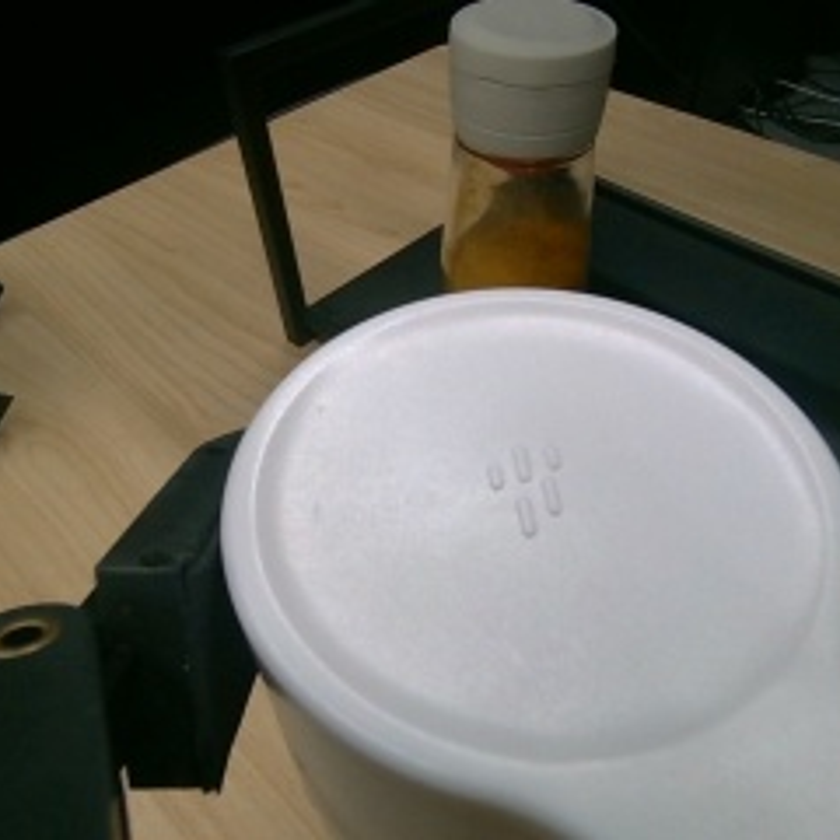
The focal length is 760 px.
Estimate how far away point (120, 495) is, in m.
0.32
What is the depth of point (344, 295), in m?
0.38
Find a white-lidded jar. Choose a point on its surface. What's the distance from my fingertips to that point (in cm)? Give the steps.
Where the fingertips would meet: pixel (496, 464), depth ≈ 11.2 cm
White-lidded jar: pixel (533, 47), depth ≈ 24.1 cm
Ahead = object depth − fingertip depth = 24.1 − 11.2 = 12.9 cm
Right of the fingertips ≈ 2.2 cm
Down from the fingertips ≈ -12.5 cm
Distance = √(ahead² + right² + down²) = √(12.9² + 2.2² + (-12.5)²) = 18.1 cm
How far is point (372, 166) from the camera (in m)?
0.50
